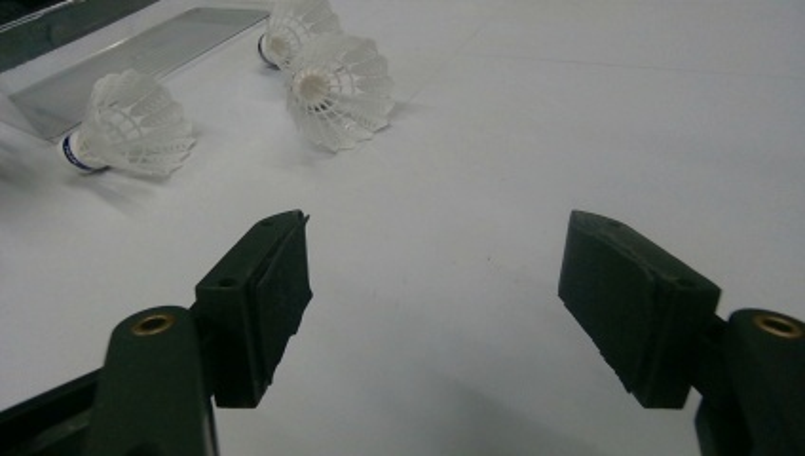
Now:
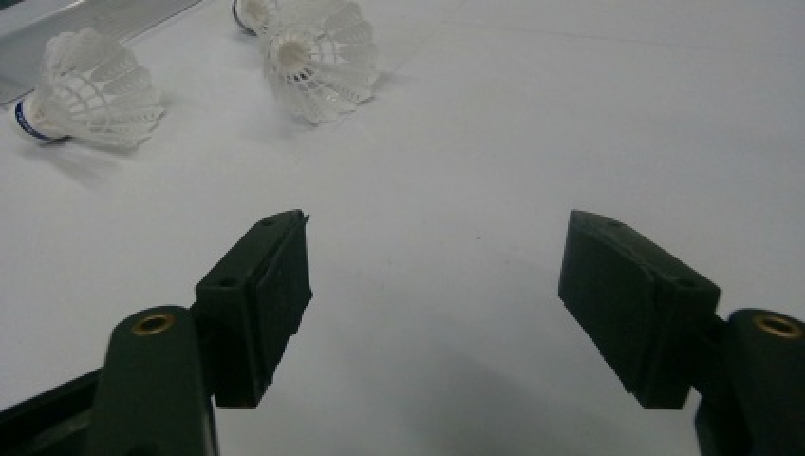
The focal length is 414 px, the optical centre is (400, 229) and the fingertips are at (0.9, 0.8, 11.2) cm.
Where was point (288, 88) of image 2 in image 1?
[309, 118]
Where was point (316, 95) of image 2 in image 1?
[335, 125]
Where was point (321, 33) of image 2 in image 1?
[340, 66]
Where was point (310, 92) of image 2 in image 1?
[329, 121]
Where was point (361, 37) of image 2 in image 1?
[377, 70]
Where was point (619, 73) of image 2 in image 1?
[627, 97]
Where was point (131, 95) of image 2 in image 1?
[166, 128]
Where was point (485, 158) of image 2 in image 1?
[494, 181]
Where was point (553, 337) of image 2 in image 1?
[558, 352]
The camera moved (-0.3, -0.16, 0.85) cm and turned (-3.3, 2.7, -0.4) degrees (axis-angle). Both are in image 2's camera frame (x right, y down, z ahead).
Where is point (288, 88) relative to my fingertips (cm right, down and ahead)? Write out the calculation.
Same point in image 1: (309, 118)
Lens distortion: small
Without the rotation = (309, 118) rotated by (3.3, -2.7, 0.4) degrees = (287, 90)
Shift in y = 90 - 88 = 2 px, too small to triangulate
Depth ≈ 21.6 cm
Right of the camera = (x - centre x) × depth / focal length = (288 - 400) × 21.6 / 414 = -5.8 cm
Down from the camera = (y - centre y) × depth / focal length = (88 - 229) × 21.6 / 414 = -7.4 cm
Offset = (right, down, depth) - fingertips = (-5.8, -7.4, 21.6) - (0.9, 0.8, 11.2) = (-6.7, -8.2, 10.4) cm
Would the fingertips close on that exact spot? no
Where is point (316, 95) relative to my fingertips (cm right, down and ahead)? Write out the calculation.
Same point in image 1: (335, 125)
Lens distortion: small
Without the rotation = (335, 125) rotated by (3.3, -2.7, 0.4) degrees = (314, 98)
Shift in y = 98 - 95 = 3 px, too small to triangulate
Depth ≈ 22.8 cm
Right of the camera = (x - centre x) × depth / focal length = (316 - 400) × 22.8 / 414 = -4.6 cm
Down from the camera = (y - centre y) × depth / focal length = (95 - 229) × 22.8 / 414 = -7.4 cm
Offset = (right, down, depth) - fingertips = (-4.6, -7.4, 22.8) - (0.9, 0.8, 11.2) = (-5.5, -8.2, 11.6) cm
Would the fingertips close on that exact spot? no
